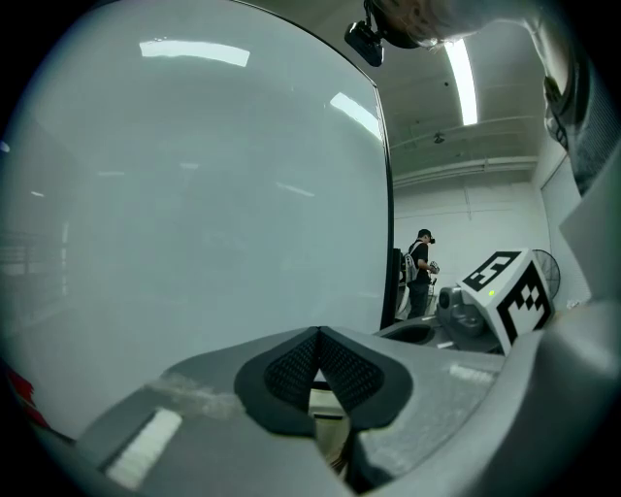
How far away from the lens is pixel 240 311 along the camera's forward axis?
12.8 cm

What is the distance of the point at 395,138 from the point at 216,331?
3347mm

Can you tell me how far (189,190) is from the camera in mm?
100

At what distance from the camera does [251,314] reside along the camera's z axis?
0.14 meters

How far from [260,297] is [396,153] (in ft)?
11.01

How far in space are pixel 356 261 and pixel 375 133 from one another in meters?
0.27

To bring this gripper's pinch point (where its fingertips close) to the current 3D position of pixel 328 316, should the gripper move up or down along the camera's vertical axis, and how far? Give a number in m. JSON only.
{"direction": "down", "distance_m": 0.039}

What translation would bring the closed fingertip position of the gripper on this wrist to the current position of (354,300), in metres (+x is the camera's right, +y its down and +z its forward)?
(0.058, 0.026, 0.106)

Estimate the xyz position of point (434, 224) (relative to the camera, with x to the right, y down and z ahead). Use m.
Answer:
(2.185, -0.440, 2.160)

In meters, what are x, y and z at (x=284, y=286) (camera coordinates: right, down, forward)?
(-0.029, 0.041, 0.154)

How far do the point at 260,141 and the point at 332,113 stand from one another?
141mm

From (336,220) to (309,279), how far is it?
3.27 inches

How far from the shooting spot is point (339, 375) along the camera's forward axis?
0.07 m

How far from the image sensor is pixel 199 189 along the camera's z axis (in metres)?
0.10

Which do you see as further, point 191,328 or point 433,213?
point 433,213

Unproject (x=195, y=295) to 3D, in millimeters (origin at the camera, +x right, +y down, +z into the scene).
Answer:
(-103, 41, 106)

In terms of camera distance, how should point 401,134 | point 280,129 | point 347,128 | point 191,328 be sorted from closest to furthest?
point 191,328 → point 280,129 → point 347,128 → point 401,134

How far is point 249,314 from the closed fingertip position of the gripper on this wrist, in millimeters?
75

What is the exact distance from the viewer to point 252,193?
5.17 inches

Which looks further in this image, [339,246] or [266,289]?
[339,246]

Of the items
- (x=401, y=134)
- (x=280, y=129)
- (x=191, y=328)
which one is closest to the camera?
(x=191, y=328)

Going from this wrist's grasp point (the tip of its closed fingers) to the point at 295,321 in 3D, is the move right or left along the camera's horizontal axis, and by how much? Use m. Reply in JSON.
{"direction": "left", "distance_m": 0.027}

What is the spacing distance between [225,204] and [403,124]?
3210mm

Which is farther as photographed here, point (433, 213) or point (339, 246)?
point (433, 213)

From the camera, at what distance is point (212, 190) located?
0.11 meters

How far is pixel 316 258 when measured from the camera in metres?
0.17

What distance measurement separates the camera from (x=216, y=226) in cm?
11.6
